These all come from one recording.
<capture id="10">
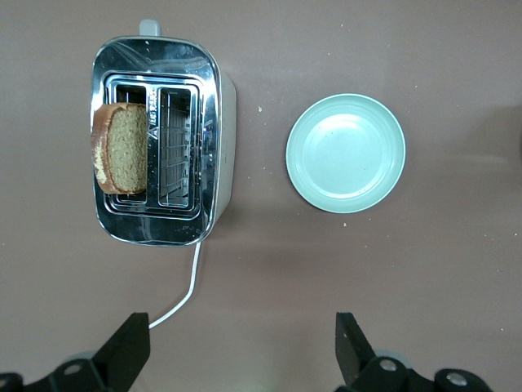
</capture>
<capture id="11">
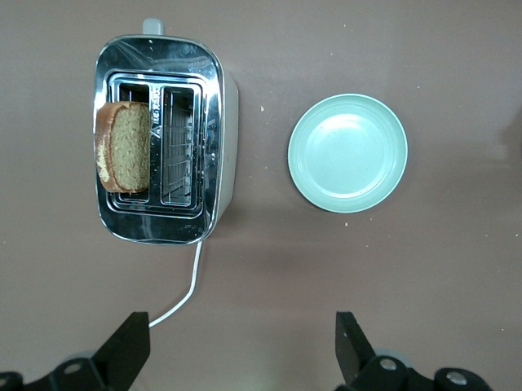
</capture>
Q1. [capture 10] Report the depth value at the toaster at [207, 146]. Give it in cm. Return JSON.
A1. {"result_cm": 37.1}

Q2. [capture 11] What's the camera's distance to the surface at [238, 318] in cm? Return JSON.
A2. {"result_cm": 61.5}

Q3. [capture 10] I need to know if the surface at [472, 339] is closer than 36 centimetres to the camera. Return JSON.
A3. {"result": false}

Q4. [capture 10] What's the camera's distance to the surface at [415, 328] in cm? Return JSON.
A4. {"result_cm": 60.9}

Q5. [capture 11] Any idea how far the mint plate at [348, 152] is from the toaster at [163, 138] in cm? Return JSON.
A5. {"result_cm": 31.3}

